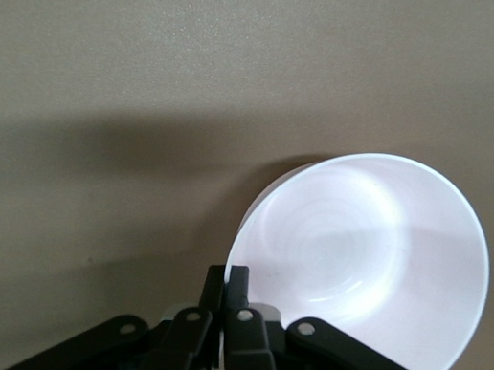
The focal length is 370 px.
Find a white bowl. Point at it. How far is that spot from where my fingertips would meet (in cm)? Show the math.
Where the fingertips would meet: pixel (227, 287), depth: about 16.4 cm
White bowl: pixel (364, 243), depth: about 20.0 cm
Forward = object depth - fingertip depth = 20.0 - 16.4 = 3.6 cm
Right of the fingertips: about 7.2 cm
Down from the fingertips: about -1.0 cm
Distance = sqrt(forward^2 + right^2 + down^2) = sqrt(3.6^2 + 7.2^2 + (-1.0)^2) = 8.1 cm
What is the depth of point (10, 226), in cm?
17.3
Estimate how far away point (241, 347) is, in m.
0.10
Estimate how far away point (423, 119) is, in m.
0.20
